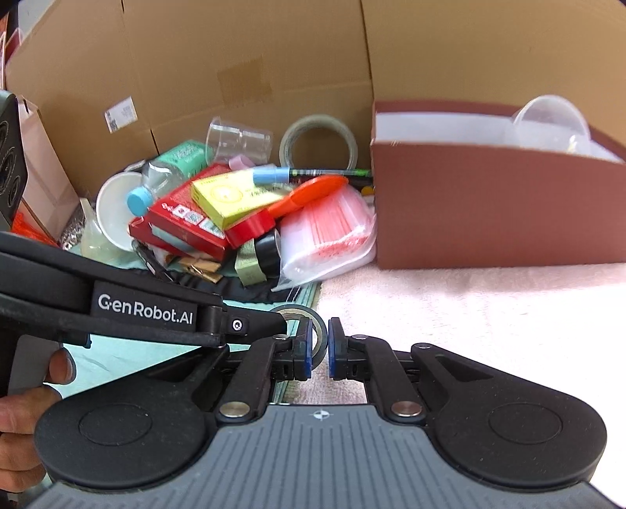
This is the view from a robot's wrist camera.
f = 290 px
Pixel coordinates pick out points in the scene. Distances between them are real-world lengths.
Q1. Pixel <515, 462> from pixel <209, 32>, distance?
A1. Approximately 450 millimeters.

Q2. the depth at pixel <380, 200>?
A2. Approximately 198 millimeters.

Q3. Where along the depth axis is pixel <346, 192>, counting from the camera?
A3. Approximately 287 millimeters.

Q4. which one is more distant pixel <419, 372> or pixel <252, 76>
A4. Pixel <252, 76>.

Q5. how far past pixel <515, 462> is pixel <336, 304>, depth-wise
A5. Approximately 179 millimeters.

